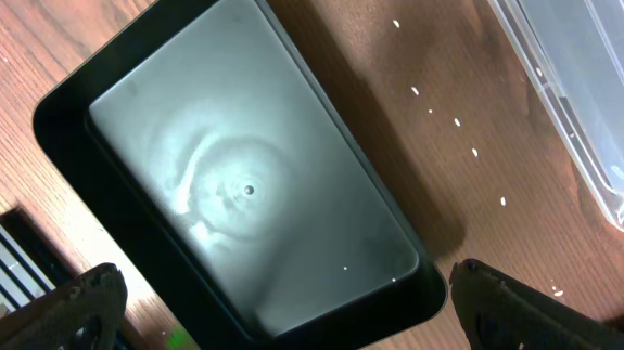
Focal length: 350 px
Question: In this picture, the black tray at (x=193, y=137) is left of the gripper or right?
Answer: left

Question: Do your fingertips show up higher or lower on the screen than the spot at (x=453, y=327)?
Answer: higher

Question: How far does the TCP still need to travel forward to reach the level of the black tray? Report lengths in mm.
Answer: 178mm

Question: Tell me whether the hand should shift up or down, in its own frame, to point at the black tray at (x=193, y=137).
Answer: down

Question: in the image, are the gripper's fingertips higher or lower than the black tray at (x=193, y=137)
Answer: lower

